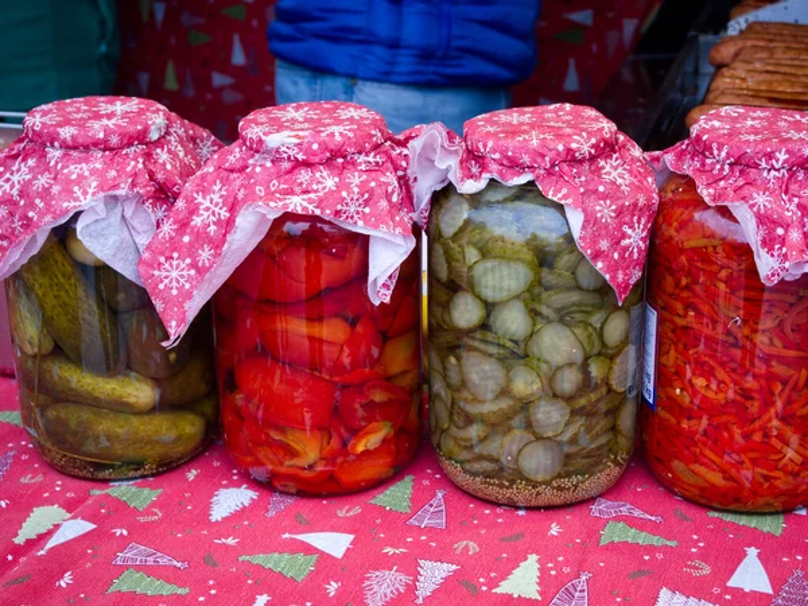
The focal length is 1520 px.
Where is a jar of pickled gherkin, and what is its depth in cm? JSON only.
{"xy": [536, 305], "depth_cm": 102.8}
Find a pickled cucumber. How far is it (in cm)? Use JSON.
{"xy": [123, 434], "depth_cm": 111.5}
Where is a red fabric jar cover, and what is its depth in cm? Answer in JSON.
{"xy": [275, 186], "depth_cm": 100.5}
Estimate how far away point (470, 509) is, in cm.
109.0
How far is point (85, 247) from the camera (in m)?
1.06
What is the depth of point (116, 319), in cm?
109.4
